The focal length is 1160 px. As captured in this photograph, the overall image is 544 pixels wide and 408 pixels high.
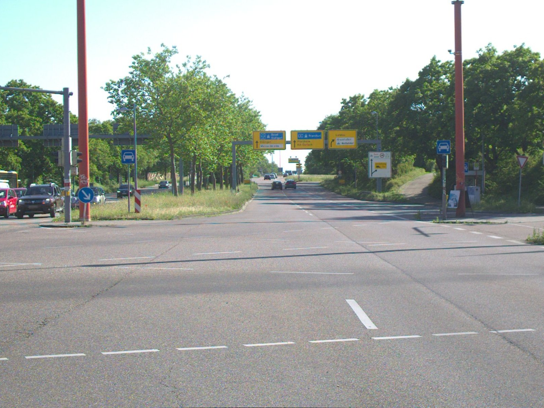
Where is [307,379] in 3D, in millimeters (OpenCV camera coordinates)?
(292, 1413, 9453)

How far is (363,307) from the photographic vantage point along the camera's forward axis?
48.6ft

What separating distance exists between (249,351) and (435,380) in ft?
7.13

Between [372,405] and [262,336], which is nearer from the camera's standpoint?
[372,405]

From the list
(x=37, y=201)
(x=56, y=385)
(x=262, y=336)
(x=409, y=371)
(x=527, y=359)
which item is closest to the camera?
(x=56, y=385)

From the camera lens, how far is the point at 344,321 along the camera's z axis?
1326 centimetres

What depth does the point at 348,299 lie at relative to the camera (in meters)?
15.7

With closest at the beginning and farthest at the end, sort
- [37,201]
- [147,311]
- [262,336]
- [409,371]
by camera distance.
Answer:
[409,371] → [262,336] → [147,311] → [37,201]

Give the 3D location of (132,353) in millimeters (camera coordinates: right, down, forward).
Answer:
(-1309, 1387, 10879)

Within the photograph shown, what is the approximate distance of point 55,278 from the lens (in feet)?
61.4

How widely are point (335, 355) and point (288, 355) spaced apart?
44cm

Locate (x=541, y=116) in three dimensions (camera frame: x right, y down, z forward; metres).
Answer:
(16.87, -5.45, 73.32)

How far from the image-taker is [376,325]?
510 inches

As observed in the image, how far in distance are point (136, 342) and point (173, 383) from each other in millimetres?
2397

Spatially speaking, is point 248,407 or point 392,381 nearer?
point 248,407

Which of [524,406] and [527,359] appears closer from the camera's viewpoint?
[524,406]

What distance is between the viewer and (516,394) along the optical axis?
8.77m

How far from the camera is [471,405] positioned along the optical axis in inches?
333

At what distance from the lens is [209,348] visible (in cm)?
1119

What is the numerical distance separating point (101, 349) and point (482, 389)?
3.85m

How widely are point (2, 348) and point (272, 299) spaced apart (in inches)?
205

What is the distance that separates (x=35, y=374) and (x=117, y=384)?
0.88 meters

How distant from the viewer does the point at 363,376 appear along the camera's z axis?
31.6 ft
